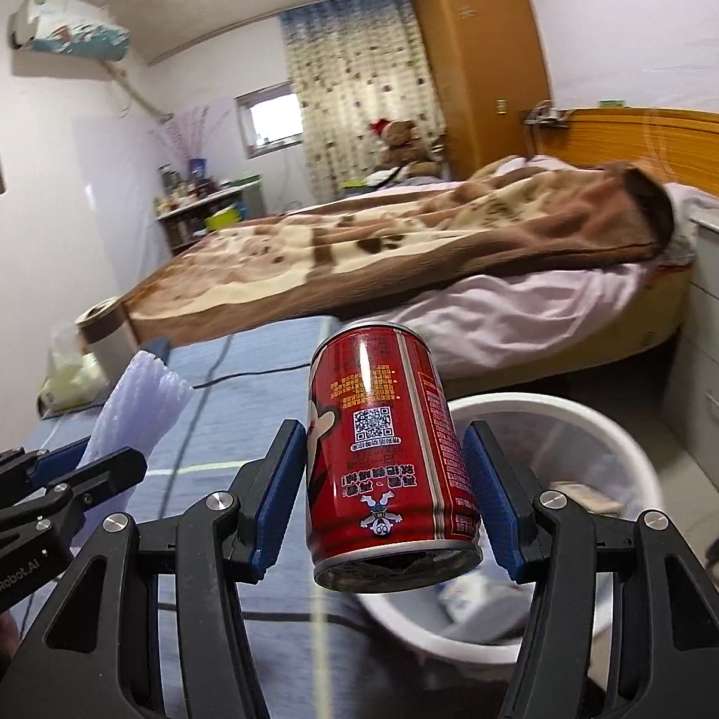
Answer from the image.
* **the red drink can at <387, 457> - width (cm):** 4.4
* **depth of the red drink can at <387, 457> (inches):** 3.6
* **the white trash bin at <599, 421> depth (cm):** 26.9
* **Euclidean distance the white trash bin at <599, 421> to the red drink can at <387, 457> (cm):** 26.0
